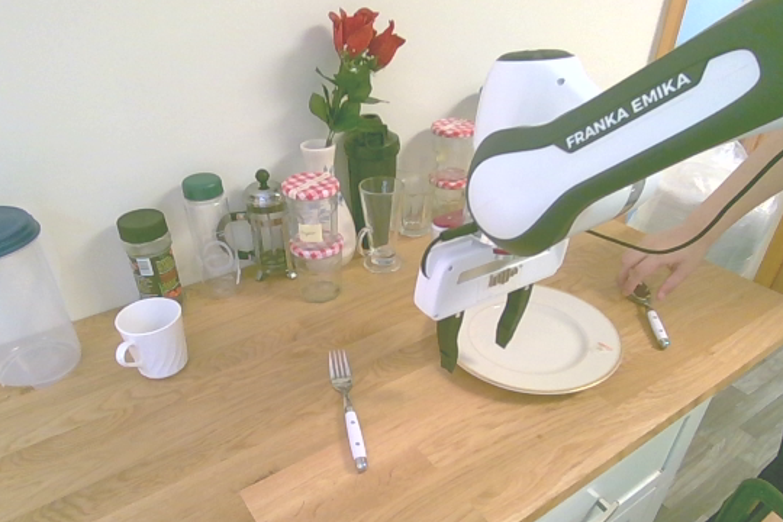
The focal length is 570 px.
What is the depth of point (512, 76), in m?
0.487
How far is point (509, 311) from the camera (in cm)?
69.5
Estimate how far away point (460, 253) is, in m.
0.568
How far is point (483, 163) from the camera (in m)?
0.433
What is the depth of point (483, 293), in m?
0.621
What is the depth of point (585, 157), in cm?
37.7
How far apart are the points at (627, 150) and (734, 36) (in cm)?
7.7
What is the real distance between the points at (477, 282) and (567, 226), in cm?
19.5
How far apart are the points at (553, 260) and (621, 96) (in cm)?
32.1
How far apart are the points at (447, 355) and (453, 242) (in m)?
0.158
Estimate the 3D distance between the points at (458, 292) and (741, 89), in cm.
32.2
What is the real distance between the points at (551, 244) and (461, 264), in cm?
15.4
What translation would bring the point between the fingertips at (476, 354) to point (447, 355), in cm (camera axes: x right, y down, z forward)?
-4.1, 0.0, -3.5
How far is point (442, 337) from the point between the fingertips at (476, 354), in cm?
7.1
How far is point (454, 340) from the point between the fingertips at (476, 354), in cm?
7.3
